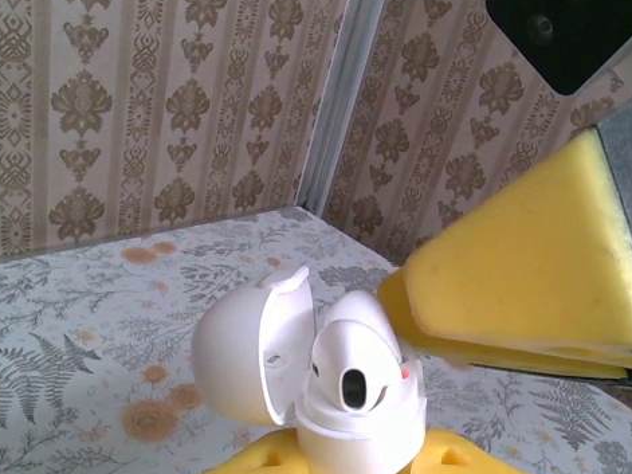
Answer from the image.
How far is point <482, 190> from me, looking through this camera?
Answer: approx. 77.7 cm
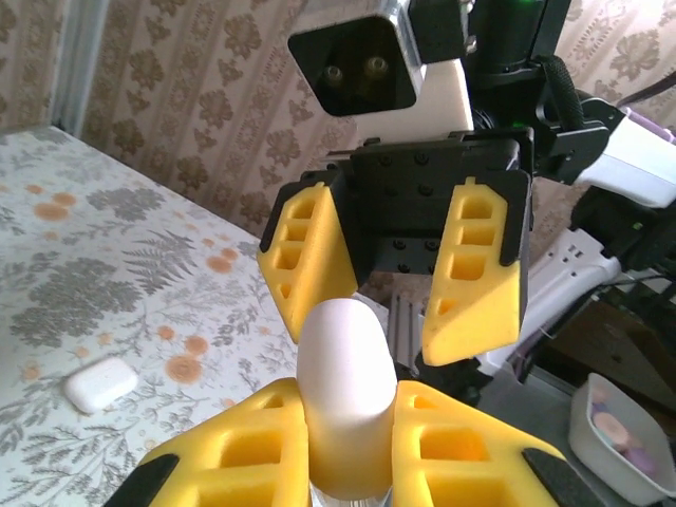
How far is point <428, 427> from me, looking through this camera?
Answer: approx. 7.1 cm
